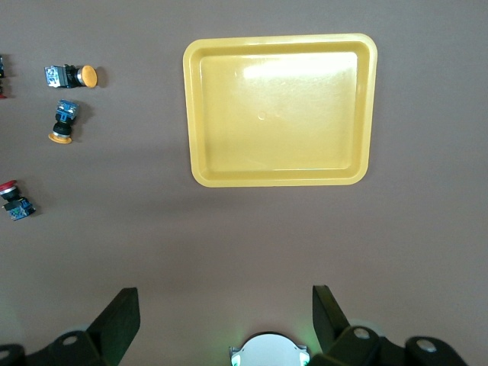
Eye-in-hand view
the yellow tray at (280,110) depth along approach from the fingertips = 41.0cm
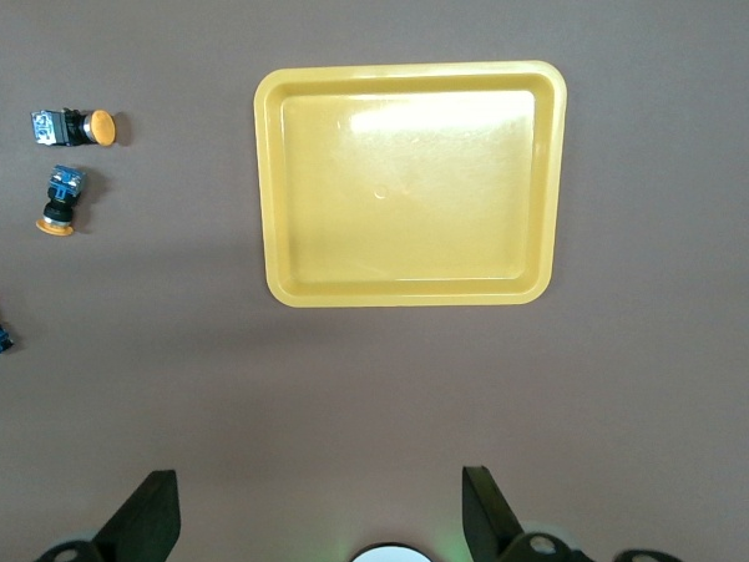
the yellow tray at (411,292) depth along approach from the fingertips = 41.6cm
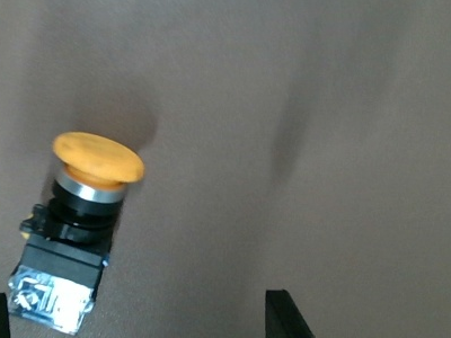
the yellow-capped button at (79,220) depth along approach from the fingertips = 1.3cm
